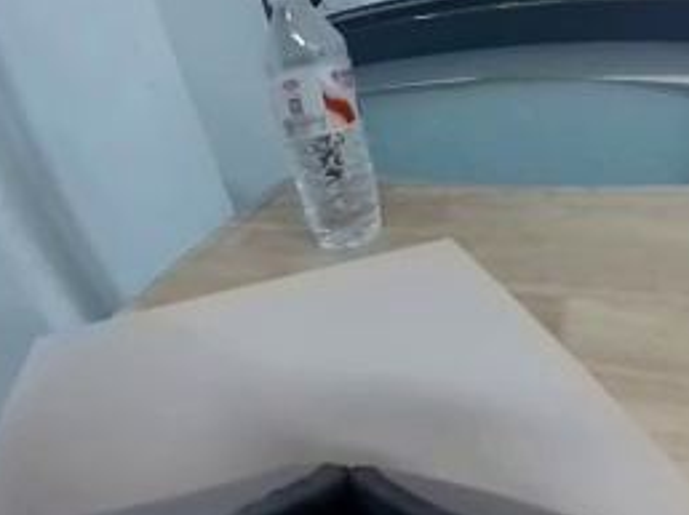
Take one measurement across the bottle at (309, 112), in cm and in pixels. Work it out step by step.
Real size ≈ 6.3 cm
Endpoints: (276, 119), (357, 102)
Size in the image = √((357 − 276)² + (119 − 102)²) = 83 px
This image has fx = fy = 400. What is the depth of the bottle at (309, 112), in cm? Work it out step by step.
Distance = focal length × real size ÷ size in the image = 400 × 6.3 ÷ 83 = 30.4 cm
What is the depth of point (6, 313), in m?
0.86
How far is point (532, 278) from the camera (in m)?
0.28
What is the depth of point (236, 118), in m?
0.68
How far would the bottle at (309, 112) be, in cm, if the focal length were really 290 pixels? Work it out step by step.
Distance = focal length × real size ÷ size in the image = 290 × 6.3 ÷ 83 = 22.0 cm
